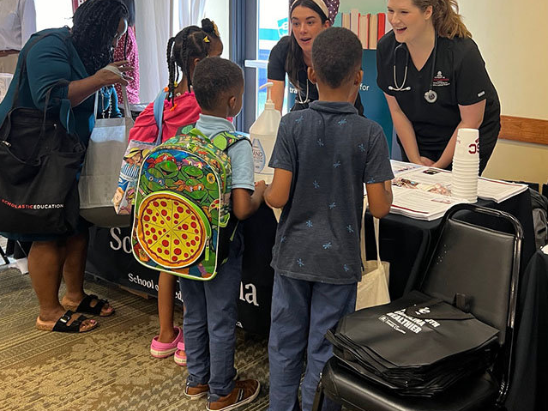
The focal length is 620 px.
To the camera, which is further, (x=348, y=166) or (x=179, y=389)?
(x=179, y=389)

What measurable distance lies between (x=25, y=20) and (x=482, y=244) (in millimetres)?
4484

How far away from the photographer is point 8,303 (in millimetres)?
2953

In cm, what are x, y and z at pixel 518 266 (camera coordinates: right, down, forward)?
(60, 15, 150)

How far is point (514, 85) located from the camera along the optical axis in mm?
3372

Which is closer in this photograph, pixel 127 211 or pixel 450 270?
pixel 450 270

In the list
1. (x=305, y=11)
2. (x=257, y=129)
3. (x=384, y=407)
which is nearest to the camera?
(x=384, y=407)

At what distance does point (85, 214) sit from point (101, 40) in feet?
2.28

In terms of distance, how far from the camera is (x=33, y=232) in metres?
2.48

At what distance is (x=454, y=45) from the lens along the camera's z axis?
2.25 metres

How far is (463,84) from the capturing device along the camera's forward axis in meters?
2.23

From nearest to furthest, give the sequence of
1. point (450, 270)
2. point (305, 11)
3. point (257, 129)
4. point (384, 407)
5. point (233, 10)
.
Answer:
point (384, 407)
point (450, 270)
point (257, 129)
point (305, 11)
point (233, 10)

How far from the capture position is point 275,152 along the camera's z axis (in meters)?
1.63

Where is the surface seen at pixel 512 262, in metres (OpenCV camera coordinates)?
(0.59, 0.14, 1.50)

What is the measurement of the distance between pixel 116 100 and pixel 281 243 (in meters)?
1.36

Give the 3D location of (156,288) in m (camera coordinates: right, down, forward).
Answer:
(-0.51, 0.36, 2.78)

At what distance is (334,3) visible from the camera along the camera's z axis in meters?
3.69

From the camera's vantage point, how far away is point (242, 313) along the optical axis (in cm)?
242

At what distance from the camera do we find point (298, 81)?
2599 millimetres

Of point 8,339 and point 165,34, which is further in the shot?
point 165,34

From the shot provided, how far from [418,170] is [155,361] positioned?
122 cm

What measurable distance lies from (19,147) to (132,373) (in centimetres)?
95

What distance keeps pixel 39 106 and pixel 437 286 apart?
5.43ft
